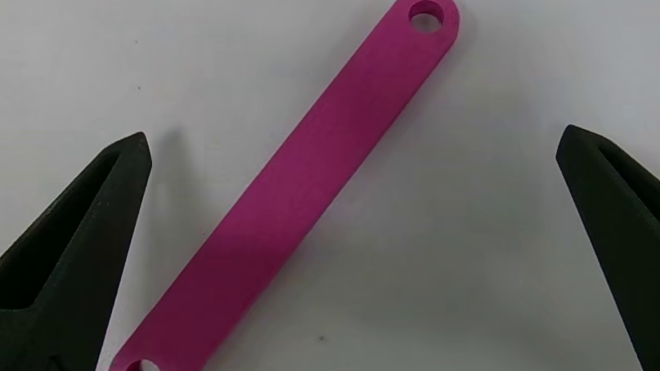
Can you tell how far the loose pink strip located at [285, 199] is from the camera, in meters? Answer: 0.128
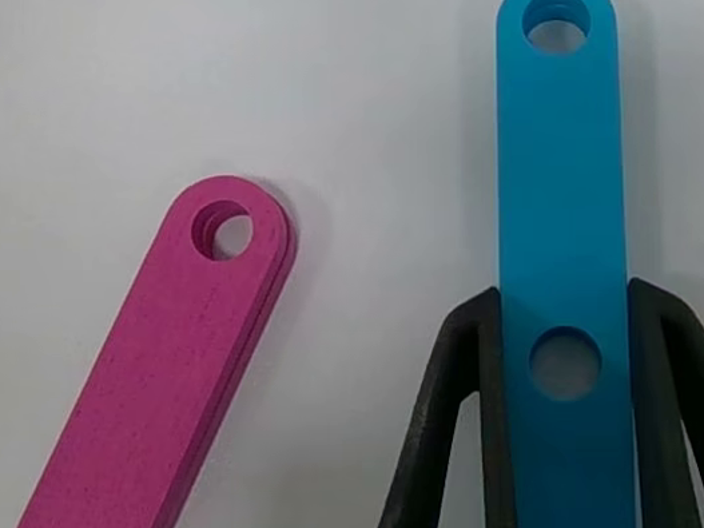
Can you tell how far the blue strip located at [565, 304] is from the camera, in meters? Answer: 0.118
